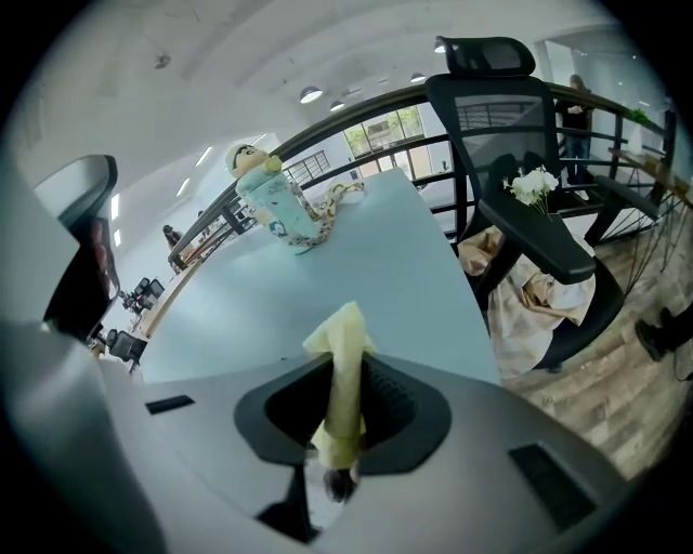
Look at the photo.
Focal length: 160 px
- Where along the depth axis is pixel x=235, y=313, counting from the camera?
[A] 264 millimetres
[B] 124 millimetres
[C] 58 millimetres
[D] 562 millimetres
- A
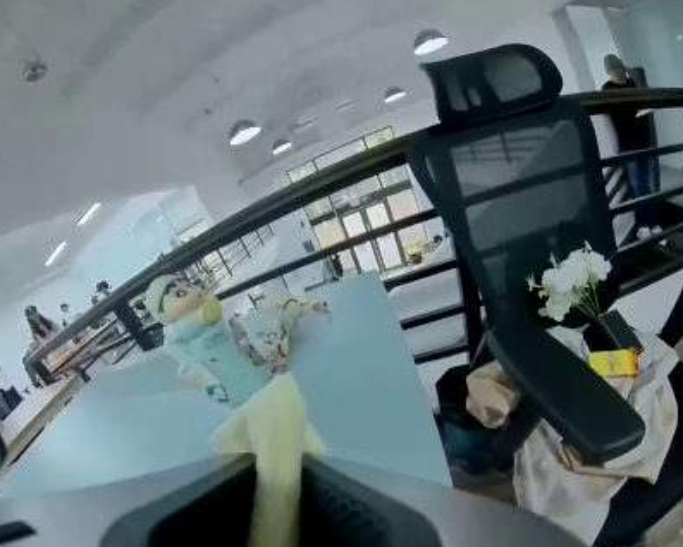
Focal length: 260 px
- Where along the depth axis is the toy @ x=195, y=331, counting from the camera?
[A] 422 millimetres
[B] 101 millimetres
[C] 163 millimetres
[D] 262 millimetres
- D
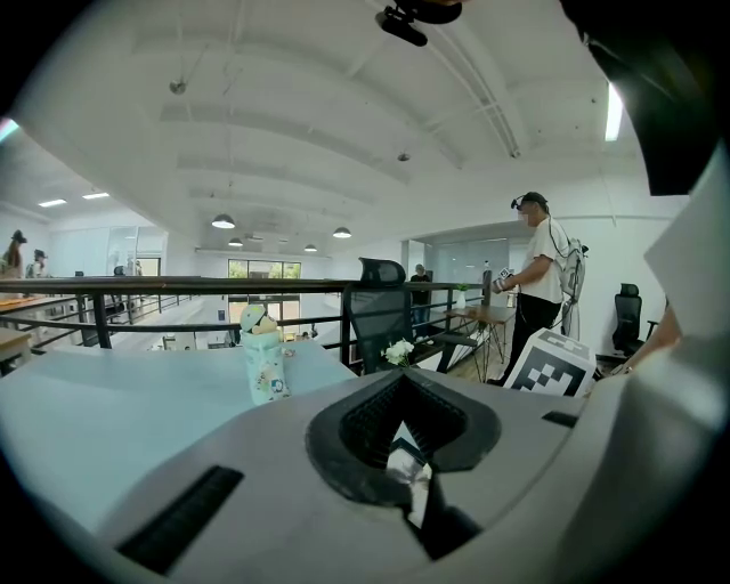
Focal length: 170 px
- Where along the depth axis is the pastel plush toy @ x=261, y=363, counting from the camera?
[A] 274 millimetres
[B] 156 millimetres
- A
